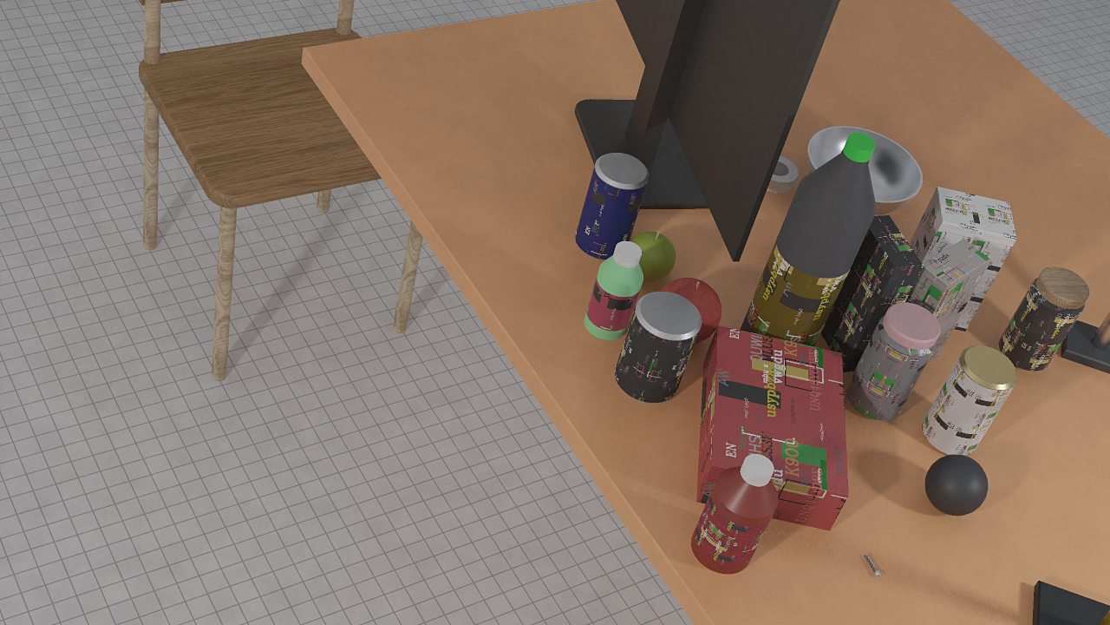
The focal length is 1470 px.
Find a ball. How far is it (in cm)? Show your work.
Location: (956, 484)
Edge pixels: (934, 463), (978, 507)
Apparent span = √((978 - 934)² + (507 - 463)²) = 62 px
Physical span ≈ 6.5 cm
Distance = focal length × physical span / apparent span = 1470 × 6.5 / 62 = 154.1 cm
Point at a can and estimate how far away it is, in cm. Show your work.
Location: (611, 204)
Edge pixels: (594, 258), (627, 154)
Apparent span = √((627 - 594)² + (258 - 154)²) = 109 px
Physical span ≈ 13.3 cm
Distance = focal length × physical span / apparent span = 1470 × 13.3 / 109 = 179.4 cm
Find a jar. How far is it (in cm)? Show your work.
Location: (893, 361)
Edge pixels: (866, 416), (921, 306)
Apparent span = √((921 - 866)² + (416 - 306)²) = 123 px
Physical span ≈ 14.2 cm
Distance = focal length × physical span / apparent span = 1470 × 14.2 / 123 = 169.7 cm
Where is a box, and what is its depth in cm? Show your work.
Location: (776, 421)
Edge pixels: (700, 412), (845, 443)
Apparent span = √((845 - 700)² + (443 - 412)²) = 148 px
Physical span ≈ 15.9 cm
Distance = focal length × physical span / apparent span = 1470 × 15.9 / 148 = 157.9 cm
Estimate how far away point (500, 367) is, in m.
2.933
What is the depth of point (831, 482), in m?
1.521
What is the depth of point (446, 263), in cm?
176.2
